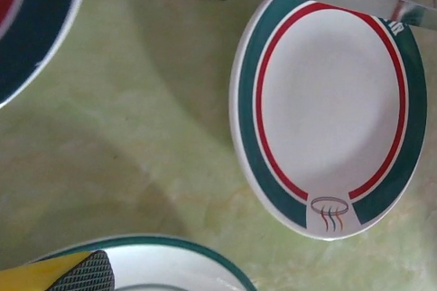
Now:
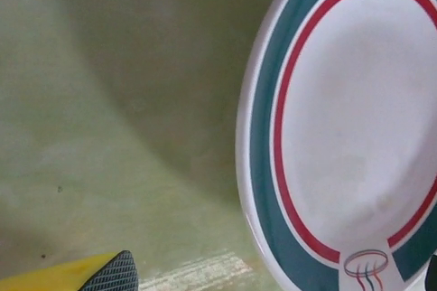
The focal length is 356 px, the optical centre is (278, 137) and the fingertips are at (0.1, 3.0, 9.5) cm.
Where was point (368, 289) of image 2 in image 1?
[330, 224]
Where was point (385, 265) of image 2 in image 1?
[345, 210]
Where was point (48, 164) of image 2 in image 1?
[121, 103]
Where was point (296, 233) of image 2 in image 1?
[273, 171]
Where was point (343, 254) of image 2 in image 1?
[310, 195]
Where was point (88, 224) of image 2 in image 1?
[140, 142]
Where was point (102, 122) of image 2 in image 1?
[151, 81]
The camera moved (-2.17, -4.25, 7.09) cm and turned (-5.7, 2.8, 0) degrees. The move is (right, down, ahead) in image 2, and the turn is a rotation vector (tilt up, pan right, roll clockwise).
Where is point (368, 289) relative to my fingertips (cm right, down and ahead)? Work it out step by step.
Match in image 1: (330, 224)
Lens distortion: small
Corrected for the turn = (330, 224) rotated by (5.7, -2.8, 0) degrees = (312, 187)
Disparity in y = 187 - 289 = -102 px
Pixels from centre = 187 - 137 = 50 px
Depth = (focal length * move down - pixels from centre * move ahead) / disparity = (356 * (-4.25) - 50 * 7.09) / (-102) = (-1513 - 354.5) / (-102) = -1867.5 / (-102) = 18.3 cm
Right of the camera = (x - centre x) * depth / focal length = (368 - 278) * 18.3 / 356 = 4.6 cm
Down from the camera = (y - centre y) * depth / focal length = (289 - 137) * 18.3 / 356 = 7.8 cm
Offset = (right, down, depth) - fingertips = (4.6, 7.8, 18.3) - (0.1, 3.0, 9.5) = (4.5, 4.8, 8.8) cm
Between the fingers? no
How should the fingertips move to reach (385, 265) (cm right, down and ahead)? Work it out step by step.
Match in image 1: (345, 210)
Lens distortion: small
Corrected for the turn = (345, 210) rotated by (5.7, -2.8, 0) degrees = (326, 173)
Disparity in y = 173 - 265 = -92 px
Pixels from centre = 173 - 137 = 36 px
Depth = (focal length * move down - pixels from centre * move ahead) / disparity = (356 * (-4.25) - 36 * 7.09) / (-92) = (-1513 - 255.24) / (-92) = -1768.24 / (-92) = 19.2 cm
Right of the camera = (x - centre x) * depth / focal length = (385 - 278) * 19.2 / 356 = 5.8 cm
Down from the camera = (y - centre y) * depth / focal length = (265 - 137) * 19.2 / 356 = 6.9 cm
Offset = (right, down, depth) - fingertips = (5.8, 6.9, 19.2) - (0.1, 3.0, 9.5) = (5.7, 3.9, 9.7) cm
Between the fingers? no
